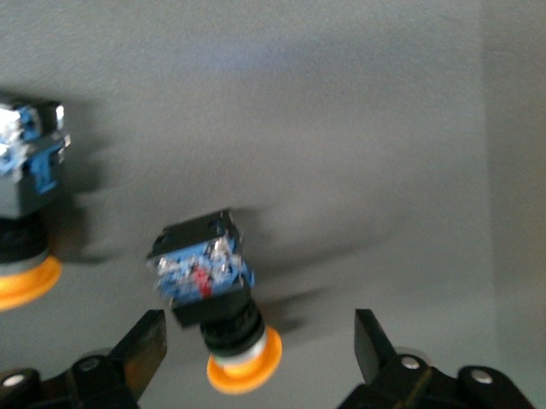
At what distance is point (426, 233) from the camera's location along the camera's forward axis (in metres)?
0.17

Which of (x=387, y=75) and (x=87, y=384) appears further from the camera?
(x=387, y=75)

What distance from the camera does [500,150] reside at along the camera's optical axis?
0.510 feet

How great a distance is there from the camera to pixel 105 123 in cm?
13.2

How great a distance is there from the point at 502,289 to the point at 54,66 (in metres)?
0.25

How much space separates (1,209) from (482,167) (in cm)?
20.2

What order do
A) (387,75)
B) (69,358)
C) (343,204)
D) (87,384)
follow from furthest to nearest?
(69,358) > (343,204) > (387,75) > (87,384)

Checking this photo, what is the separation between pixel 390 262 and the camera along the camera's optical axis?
175 mm

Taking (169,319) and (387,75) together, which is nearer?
(387,75)

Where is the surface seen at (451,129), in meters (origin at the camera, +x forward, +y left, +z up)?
(0.149, -0.080, 0.034)

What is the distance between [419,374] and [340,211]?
0.08 meters

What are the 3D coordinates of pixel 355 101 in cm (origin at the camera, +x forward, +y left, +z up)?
(13.9, -3.4, 4.4)

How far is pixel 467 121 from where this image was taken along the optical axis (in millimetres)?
148

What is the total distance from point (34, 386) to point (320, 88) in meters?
0.14

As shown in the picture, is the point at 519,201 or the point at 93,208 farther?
the point at 519,201

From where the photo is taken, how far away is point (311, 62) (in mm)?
131

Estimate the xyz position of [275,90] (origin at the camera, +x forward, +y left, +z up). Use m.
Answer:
(0.134, 0.000, 0.047)

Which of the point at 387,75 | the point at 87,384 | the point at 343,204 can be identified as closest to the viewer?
the point at 87,384

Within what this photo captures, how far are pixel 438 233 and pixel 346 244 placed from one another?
49 millimetres

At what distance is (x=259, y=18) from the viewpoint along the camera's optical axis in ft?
0.40

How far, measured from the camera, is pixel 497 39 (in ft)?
0.44

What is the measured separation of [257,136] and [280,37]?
4.0cm

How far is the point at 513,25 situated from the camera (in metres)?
0.13
